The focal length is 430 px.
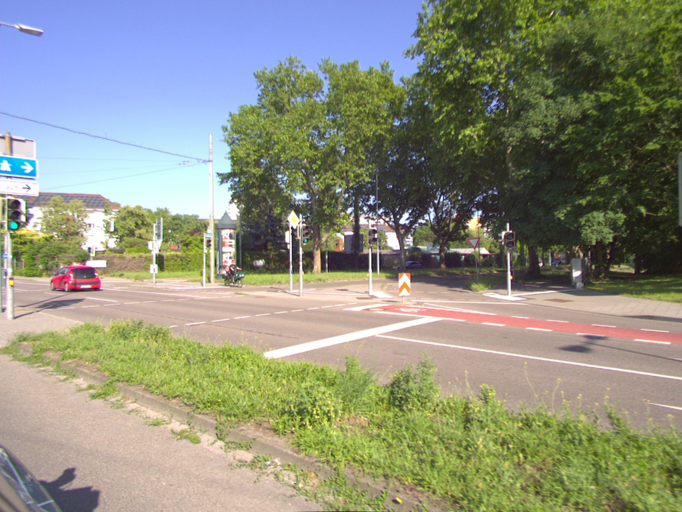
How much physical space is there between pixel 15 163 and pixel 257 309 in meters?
7.71

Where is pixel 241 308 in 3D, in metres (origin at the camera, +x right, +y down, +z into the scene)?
(-3.40, 1.73, 14.54)

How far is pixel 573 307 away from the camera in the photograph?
15.3m

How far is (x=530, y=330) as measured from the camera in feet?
30.7

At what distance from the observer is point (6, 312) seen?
43.0 ft

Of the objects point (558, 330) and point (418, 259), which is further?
point (418, 259)

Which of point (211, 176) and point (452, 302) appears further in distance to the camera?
point (211, 176)

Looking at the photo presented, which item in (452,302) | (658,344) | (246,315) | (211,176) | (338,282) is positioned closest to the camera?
(658,344)

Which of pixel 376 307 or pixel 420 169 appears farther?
pixel 420 169

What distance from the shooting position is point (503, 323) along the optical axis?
10412 mm

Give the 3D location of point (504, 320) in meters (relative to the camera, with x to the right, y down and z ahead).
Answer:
(4.30, 1.64, 11.06)

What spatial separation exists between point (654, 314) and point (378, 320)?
27.5 ft

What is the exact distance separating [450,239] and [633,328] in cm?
4601

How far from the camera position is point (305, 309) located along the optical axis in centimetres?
1409

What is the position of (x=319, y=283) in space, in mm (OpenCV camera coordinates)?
(-1636, 2085, 33171)

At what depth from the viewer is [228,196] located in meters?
39.7

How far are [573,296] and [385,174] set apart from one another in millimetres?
28480

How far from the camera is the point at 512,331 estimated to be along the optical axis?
30.3 feet

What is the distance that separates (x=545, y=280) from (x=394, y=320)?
2220cm

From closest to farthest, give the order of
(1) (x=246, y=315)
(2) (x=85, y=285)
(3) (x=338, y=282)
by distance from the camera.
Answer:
(1) (x=246, y=315) → (2) (x=85, y=285) → (3) (x=338, y=282)

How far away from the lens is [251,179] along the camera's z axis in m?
36.5

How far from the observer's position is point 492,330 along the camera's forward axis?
953 cm

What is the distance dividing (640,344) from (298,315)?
810 cm
